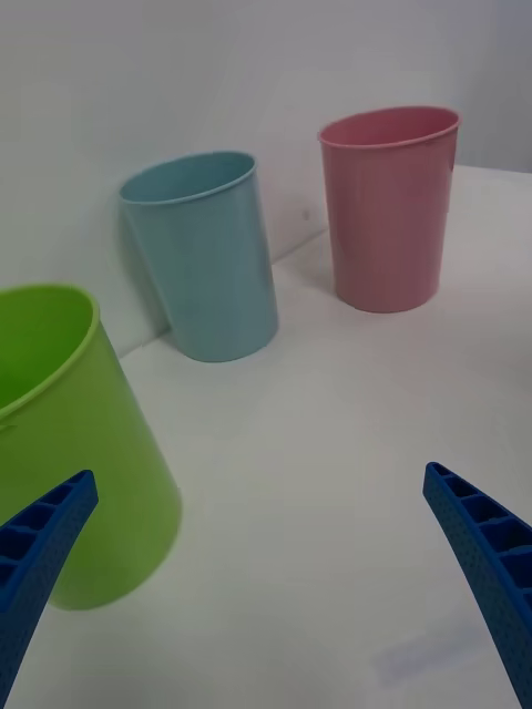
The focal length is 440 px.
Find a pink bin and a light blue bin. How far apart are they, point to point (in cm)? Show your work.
Pink bin: at (388, 211), depth ~ 51.6 cm
Light blue bin: at (205, 261), depth ~ 49.1 cm
Difference in the image plane ~ 22.4 cm
Depth difference = 51.6 - 49.1 = 2.5 cm
Straight-line distance = sqrt(difference in the image plane**2 + depth difference**2) = sqrt(22.4**2 + 2.5**2) = 22.5 cm
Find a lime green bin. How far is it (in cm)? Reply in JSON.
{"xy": [67, 453], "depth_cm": 27.1}
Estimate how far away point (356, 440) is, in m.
0.450
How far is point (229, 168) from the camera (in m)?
0.554
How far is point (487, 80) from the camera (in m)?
0.986
